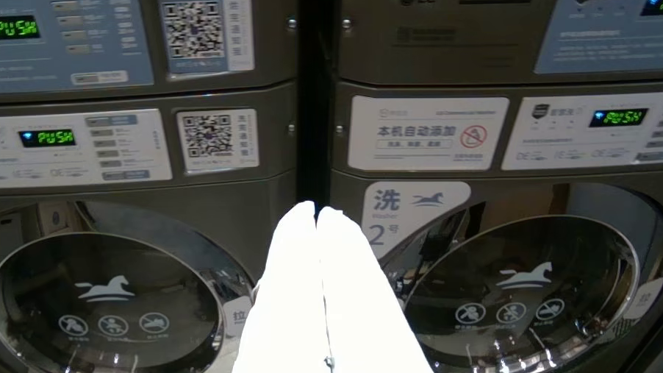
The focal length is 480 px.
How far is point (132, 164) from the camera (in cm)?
65.7
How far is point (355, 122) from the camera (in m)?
0.64
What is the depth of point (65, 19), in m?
0.53
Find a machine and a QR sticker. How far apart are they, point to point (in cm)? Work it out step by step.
Machine: at (47, 132), depth: about 62.0 cm
QR sticker: at (220, 132), depth: about 63.9 cm
Offset in the image plane: about 22.3 cm
Depth offset = 63.9 - 62.0 = 1.9 cm
Total distance = sqrt(offset in the image plane^2 + depth offset^2) = sqrt(22.3^2 + 1.9^2) = 22.4 cm
